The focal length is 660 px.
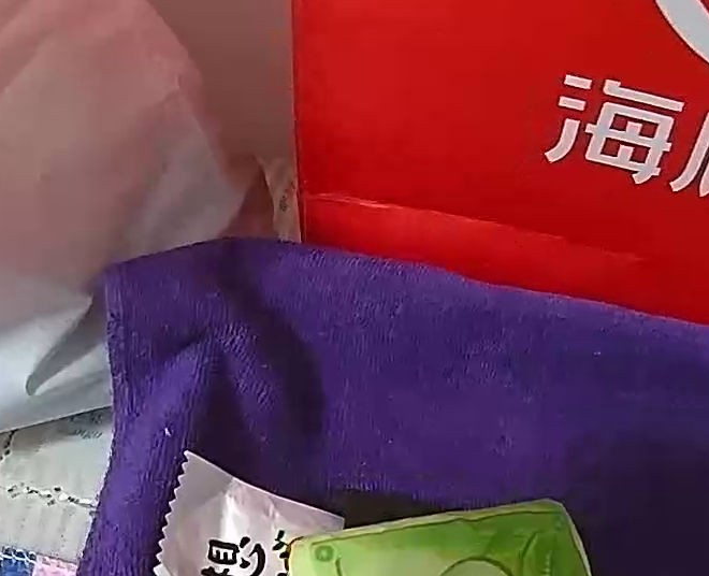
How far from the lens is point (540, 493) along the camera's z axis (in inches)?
6.75

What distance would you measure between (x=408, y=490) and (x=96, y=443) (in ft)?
0.318

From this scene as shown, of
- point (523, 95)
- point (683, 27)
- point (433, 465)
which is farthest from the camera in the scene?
point (433, 465)

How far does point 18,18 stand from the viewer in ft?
0.411

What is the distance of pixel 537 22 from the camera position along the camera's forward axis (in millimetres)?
141

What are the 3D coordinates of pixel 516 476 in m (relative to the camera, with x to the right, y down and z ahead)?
(0.045, 0.052, 0.175)

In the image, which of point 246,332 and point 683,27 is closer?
point 683,27

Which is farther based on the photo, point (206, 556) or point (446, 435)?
point (446, 435)

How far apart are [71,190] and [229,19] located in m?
0.084

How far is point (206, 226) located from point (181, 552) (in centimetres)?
9.9

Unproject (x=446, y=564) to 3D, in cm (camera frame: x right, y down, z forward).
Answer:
(1.4, 4.5, 9.9)

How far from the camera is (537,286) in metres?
0.192

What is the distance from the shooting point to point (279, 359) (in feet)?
0.584

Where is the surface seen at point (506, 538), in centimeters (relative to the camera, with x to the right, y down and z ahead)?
(2.5, 4.2, 10.3)

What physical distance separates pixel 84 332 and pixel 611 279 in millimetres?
148

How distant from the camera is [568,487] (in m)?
0.172

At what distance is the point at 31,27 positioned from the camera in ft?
0.422

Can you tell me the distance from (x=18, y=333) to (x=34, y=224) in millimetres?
31

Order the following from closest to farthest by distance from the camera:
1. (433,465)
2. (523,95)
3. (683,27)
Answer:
1. (683,27)
2. (523,95)
3. (433,465)

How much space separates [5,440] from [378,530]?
0.143 metres

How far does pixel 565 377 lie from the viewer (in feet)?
0.602

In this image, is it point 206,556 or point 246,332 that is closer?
point 206,556

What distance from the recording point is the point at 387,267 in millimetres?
190
